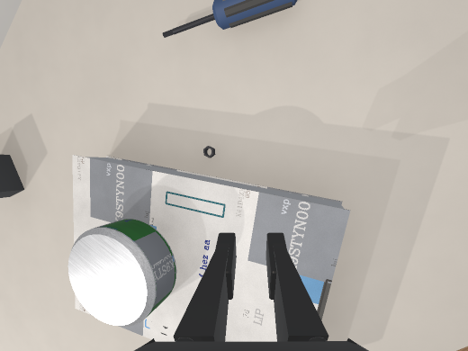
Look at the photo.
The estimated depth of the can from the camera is 159 millimeters.
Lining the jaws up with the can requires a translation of 98 millimeters to the left and 45 millimeters down.
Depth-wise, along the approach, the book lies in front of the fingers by 51 millimeters.
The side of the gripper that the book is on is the left.
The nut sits 116 millimeters from the gripper's fingertips.
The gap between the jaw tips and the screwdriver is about 173 millimeters.
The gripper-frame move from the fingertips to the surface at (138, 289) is 85 millimeters to the left, 56 millimeters down and 14 millimeters forward.
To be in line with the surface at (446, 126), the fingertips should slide 141 millimeters to the right.
